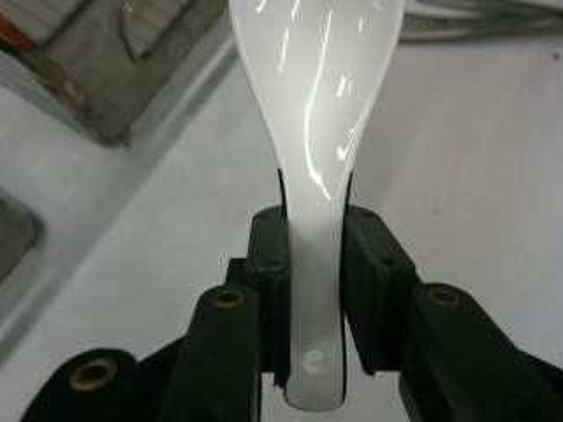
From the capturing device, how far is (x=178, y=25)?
0.180m

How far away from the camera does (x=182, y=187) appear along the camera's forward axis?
191 mm

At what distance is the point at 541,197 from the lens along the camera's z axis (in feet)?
0.672

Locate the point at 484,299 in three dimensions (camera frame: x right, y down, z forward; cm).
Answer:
(10.1, 4.4, 18.9)

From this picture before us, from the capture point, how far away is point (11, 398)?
0.162m

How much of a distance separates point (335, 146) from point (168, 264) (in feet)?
0.410

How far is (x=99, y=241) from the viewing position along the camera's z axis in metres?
0.181

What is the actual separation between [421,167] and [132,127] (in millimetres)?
152

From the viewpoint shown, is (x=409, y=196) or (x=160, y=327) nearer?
(x=160, y=327)

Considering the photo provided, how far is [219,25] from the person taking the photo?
0.699 ft

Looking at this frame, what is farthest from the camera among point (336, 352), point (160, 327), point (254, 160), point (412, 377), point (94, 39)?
point (254, 160)

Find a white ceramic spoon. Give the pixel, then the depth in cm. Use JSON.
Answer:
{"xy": [314, 132], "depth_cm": 8.2}

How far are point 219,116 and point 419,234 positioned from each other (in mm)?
120

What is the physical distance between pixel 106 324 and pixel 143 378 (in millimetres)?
130

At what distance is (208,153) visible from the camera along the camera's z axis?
0.643 feet

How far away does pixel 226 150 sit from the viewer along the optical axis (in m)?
0.197

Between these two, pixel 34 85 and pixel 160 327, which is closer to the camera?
pixel 34 85

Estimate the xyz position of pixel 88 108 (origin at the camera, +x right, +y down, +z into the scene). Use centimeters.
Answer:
(-8.0, -4.3, 15.8)
